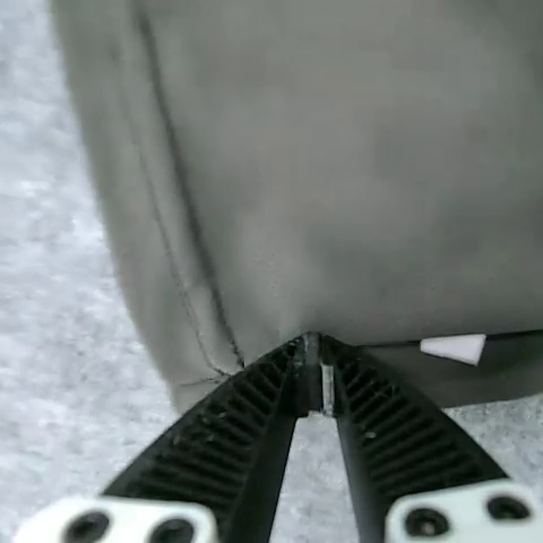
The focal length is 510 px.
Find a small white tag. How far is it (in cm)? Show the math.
Location: (464, 350)
Edge pixels: (421, 350), (482, 350)
Size in the image = 482 − 421 = 61 px
Real size ≈ 1.5 cm
Distance from the camera = focal length × real size ÷ size in the image = 510 × 1.5 ÷ 61 = 12.5 cm
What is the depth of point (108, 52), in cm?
11.1
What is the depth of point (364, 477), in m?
0.082
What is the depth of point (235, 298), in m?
0.126
